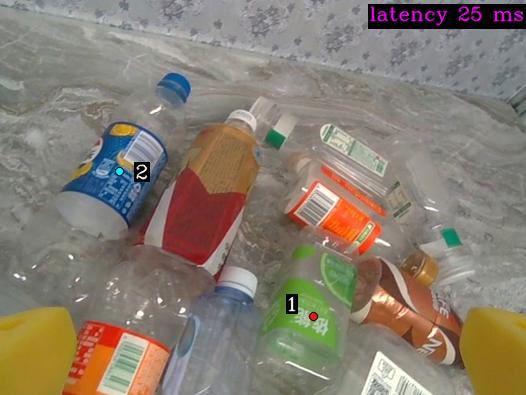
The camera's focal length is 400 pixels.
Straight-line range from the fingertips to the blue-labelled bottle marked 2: 0.229 metres.
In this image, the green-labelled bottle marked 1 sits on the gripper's right.
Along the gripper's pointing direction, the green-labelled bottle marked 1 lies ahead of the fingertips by 0.146 metres.
